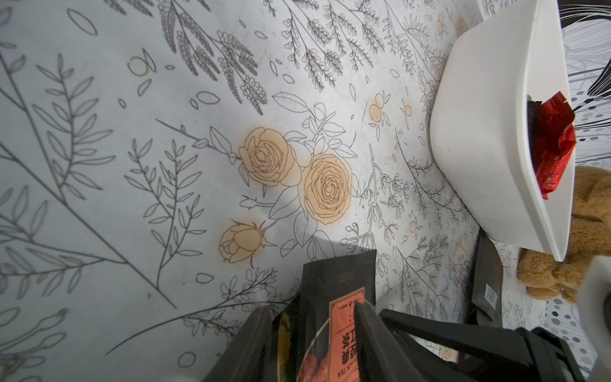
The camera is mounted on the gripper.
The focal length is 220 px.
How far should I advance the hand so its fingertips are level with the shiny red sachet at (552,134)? 14.9 cm
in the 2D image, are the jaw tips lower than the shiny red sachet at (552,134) Yes
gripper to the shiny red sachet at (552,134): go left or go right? Right
